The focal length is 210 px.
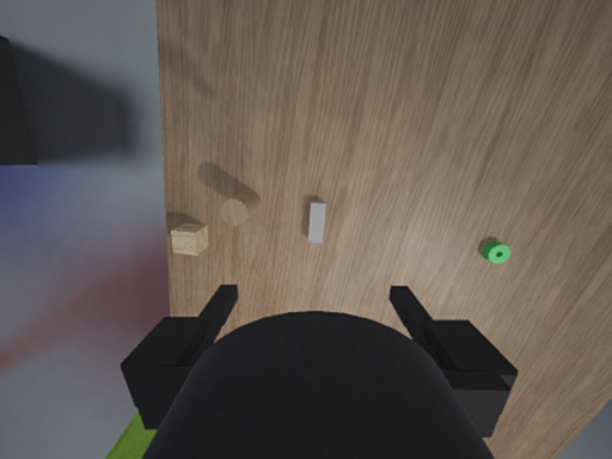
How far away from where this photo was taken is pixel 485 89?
0.318m

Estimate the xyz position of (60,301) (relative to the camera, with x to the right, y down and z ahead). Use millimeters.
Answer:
(-1714, 505, 1497)

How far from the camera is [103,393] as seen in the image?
1787 mm

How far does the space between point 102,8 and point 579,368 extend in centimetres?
205.2

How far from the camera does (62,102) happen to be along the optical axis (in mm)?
1087

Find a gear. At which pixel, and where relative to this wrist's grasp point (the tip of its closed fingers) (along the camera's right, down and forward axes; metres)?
(495, 252), offset (0.331, 0.003, 0.247)

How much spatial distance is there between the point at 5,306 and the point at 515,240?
9.266ft

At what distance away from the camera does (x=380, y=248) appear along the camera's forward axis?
40.5 centimetres

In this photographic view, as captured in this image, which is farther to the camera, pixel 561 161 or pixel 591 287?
pixel 591 287

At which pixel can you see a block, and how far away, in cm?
[317, 221], 37.4 cm

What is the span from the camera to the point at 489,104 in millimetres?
324

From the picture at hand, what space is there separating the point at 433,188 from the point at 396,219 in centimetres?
7.8

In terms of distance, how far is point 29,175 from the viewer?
121.6cm

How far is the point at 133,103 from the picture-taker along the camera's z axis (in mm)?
1075

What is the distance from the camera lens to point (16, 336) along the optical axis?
1.620m

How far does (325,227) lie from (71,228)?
173.5 cm

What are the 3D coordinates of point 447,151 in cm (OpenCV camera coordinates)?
(22.9, -12.7, 34.7)

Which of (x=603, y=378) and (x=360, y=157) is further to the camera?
(x=603, y=378)

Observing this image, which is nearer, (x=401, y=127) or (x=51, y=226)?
(x=401, y=127)

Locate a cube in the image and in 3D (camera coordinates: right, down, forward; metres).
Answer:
(189,238), at (-0.201, 0.015, 0.369)
